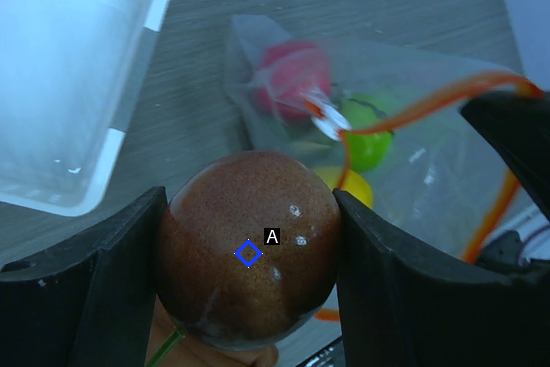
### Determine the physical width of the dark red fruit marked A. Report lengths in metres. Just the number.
0.055

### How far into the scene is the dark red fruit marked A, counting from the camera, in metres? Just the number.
0.100

